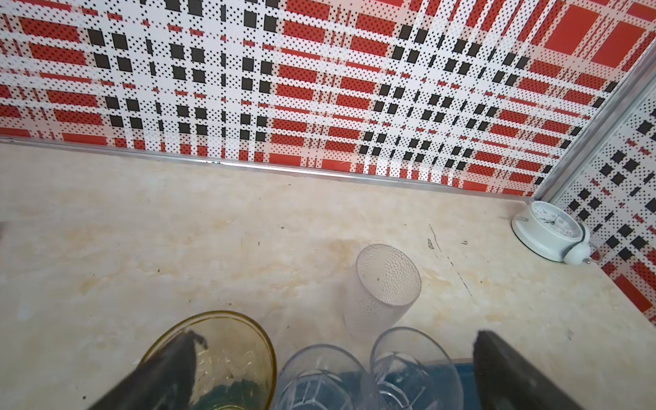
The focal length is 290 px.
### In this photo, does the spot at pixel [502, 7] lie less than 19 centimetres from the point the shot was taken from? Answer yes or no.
No.

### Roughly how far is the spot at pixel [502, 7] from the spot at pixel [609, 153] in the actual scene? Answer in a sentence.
Between the spot at pixel [502, 7] and the spot at pixel [609, 153], the distance is 42.5 centimetres.

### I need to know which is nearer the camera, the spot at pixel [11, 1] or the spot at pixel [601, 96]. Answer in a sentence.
Weighing the spot at pixel [11, 1] against the spot at pixel [601, 96] for camera distance, the nearer is the spot at pixel [11, 1].

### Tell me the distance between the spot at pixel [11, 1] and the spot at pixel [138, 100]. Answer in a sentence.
The spot at pixel [11, 1] and the spot at pixel [138, 100] sit about 17.8 centimetres from each other.

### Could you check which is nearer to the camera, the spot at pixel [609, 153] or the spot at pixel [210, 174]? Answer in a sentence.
Out of the spot at pixel [609, 153] and the spot at pixel [210, 174], closest to the camera is the spot at pixel [210, 174].

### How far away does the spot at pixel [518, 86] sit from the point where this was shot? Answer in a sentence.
The camera is separated from the spot at pixel [518, 86] by 57.7 centimetres.

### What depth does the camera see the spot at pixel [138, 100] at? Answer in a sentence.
The spot at pixel [138, 100] lies at roughly 50.4 centimetres from the camera.

